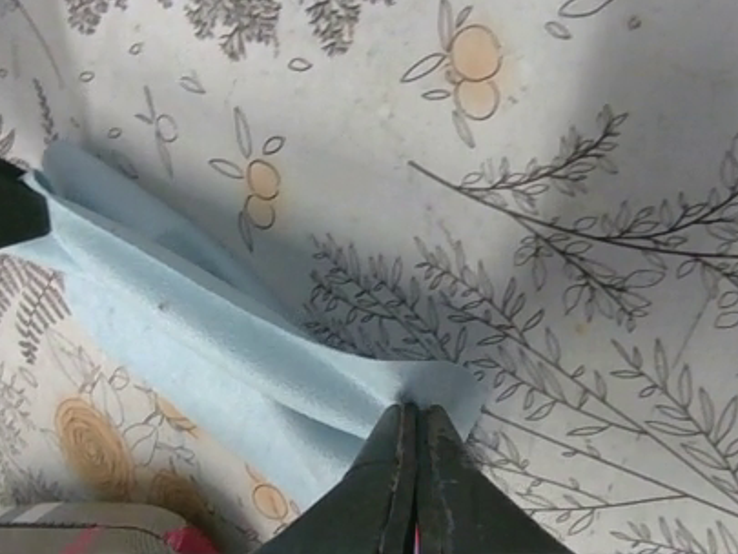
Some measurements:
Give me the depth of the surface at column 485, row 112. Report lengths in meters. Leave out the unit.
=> 0.144
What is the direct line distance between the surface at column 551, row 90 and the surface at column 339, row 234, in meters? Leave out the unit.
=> 0.058
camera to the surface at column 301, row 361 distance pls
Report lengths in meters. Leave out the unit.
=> 0.172
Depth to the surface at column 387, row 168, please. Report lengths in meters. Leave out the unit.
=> 0.160
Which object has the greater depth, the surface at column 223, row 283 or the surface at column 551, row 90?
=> surface at column 223, row 283
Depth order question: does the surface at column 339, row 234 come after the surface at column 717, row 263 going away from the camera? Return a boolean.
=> true
